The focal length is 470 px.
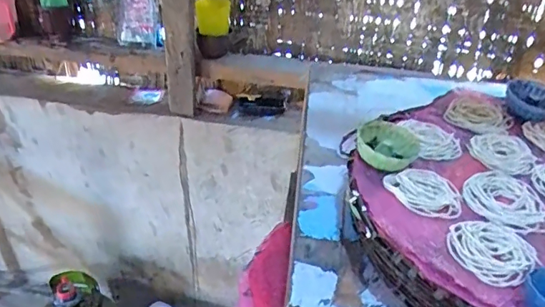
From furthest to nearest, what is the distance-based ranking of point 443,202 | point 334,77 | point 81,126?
point 81,126, point 334,77, point 443,202

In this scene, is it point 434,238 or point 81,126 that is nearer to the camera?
point 434,238

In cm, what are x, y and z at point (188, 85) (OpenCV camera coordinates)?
(-18.3, -14.7, 100.7)

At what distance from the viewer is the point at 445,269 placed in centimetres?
35.8

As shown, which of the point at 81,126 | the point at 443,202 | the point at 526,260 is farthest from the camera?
the point at 81,126

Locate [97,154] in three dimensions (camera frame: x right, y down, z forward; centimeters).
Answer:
(-45.6, 0.2, 118.1)

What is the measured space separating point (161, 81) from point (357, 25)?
1.571 feet

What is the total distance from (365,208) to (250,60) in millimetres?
770

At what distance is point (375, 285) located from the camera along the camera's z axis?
17.56 inches

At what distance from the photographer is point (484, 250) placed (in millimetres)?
386

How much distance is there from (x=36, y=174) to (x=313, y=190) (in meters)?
1.03

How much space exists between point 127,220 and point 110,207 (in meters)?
0.06

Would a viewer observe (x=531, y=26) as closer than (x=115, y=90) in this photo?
Yes

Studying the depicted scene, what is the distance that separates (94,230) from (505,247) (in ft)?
4.11

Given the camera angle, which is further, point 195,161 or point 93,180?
point 93,180

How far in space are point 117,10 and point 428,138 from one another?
2.922ft

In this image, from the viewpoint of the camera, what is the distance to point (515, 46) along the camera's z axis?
3.362 ft

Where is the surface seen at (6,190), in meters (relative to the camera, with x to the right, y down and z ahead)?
(-0.808, 0.112, 1.350)

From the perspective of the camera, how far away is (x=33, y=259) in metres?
1.51

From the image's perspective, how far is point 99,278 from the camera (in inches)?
59.14

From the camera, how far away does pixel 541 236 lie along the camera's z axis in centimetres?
41.1

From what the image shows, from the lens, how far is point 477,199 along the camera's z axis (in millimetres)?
444

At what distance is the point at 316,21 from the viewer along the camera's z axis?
42.23 inches
